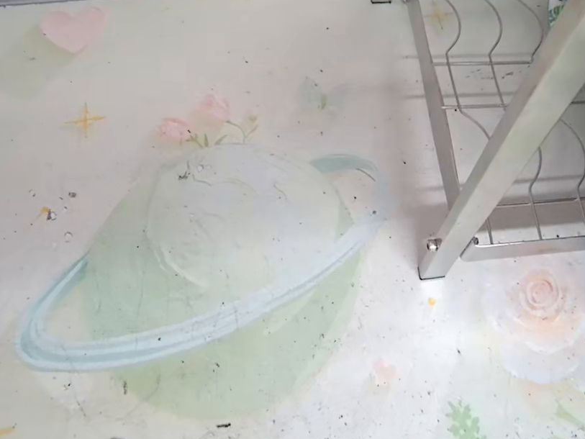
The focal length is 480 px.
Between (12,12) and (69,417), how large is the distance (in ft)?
1.10

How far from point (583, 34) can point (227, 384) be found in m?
0.29

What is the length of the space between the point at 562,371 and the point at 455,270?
0.10 meters

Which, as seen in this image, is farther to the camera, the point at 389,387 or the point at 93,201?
the point at 93,201

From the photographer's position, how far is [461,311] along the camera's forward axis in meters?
0.35

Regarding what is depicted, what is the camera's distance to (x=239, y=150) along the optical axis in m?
0.41

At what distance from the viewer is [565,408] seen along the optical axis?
31.9cm

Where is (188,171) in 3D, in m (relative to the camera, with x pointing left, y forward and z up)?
(0.079, 0.406, 0.037)

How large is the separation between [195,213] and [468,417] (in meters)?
0.24

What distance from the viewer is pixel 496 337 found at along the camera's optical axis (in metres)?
0.34

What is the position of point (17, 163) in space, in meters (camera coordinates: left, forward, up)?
(0.207, 0.415, 0.042)

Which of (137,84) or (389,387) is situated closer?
(389,387)

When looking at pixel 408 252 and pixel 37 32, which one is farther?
pixel 37 32

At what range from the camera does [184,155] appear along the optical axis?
16.19 inches

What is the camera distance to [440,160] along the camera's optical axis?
15.42 inches

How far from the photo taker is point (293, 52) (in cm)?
44.5

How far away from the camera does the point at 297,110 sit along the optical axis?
422 mm

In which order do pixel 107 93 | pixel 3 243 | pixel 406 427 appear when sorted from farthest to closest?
pixel 107 93 > pixel 3 243 > pixel 406 427

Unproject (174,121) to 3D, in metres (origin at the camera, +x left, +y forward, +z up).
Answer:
(0.094, 0.423, 0.077)

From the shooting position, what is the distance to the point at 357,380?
0.34 m

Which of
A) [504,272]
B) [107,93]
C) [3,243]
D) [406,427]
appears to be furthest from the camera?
[107,93]

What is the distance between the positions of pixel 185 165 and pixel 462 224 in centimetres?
23.2

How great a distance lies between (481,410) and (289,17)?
0.36 meters
